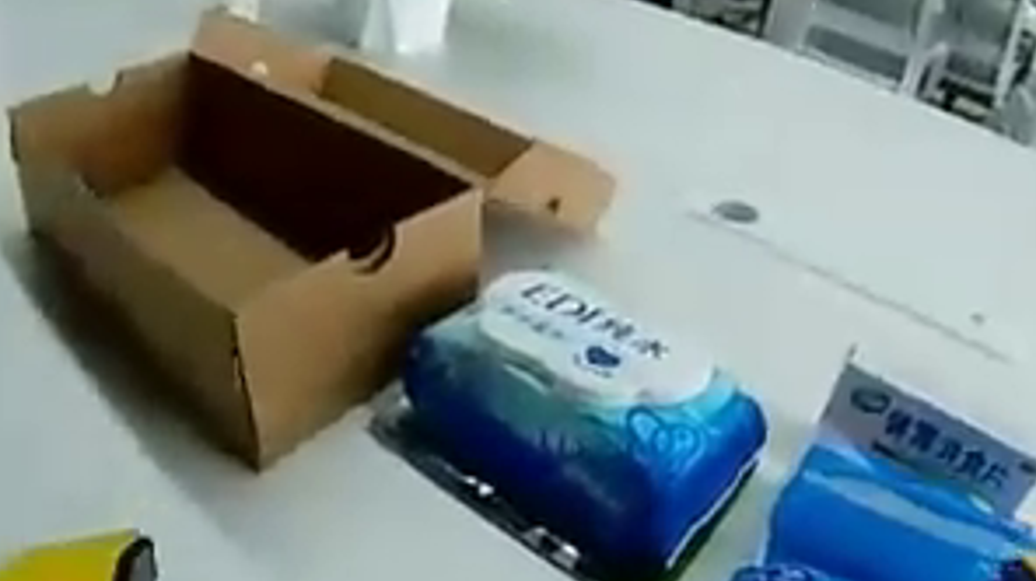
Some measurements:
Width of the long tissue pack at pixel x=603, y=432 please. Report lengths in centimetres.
Close to 10.5 centimeters.
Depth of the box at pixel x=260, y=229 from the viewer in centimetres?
Looks like 45.7 centimeters.
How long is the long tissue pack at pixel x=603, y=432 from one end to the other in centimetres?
Around 14.8 centimeters long.
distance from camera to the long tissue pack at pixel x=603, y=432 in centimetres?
Maybe 27.7 centimeters.
